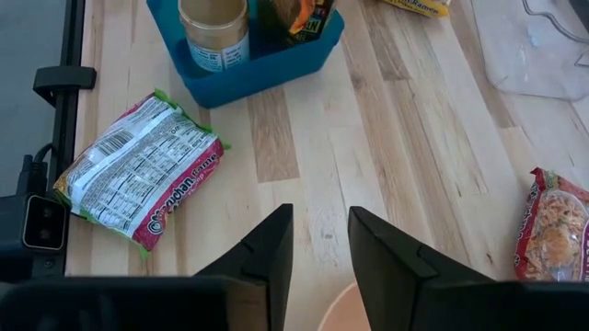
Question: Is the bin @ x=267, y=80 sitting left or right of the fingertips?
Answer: Left, as far as I can tell.

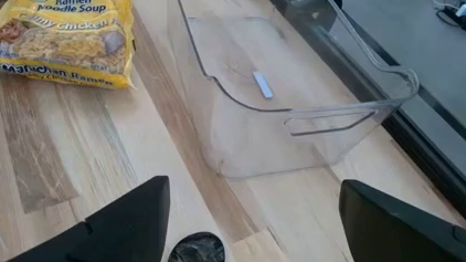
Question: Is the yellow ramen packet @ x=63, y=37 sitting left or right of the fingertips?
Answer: Left, as far as I can tell.

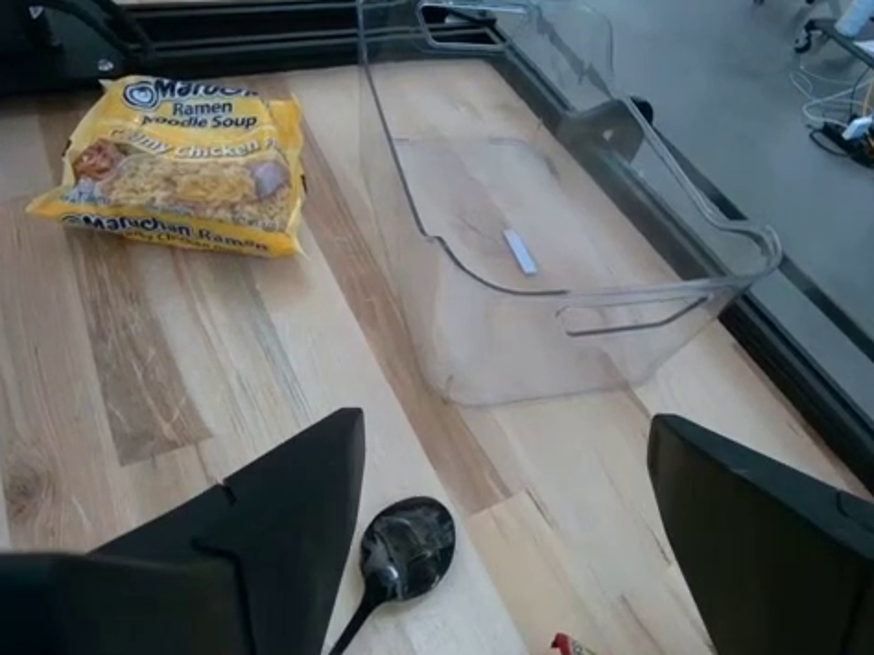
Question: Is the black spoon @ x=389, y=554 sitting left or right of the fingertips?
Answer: Left, as far as I can tell.

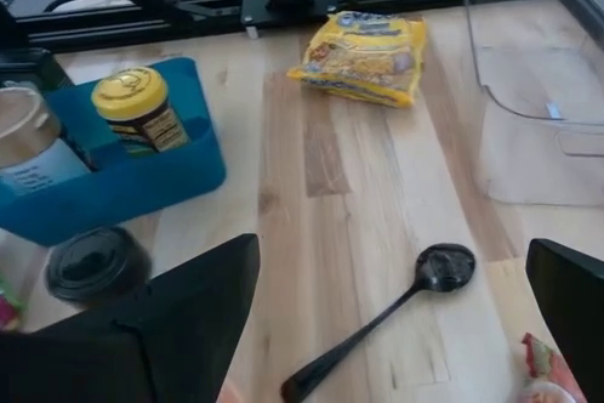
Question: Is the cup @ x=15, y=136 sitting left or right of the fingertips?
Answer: Left, as far as I can tell.

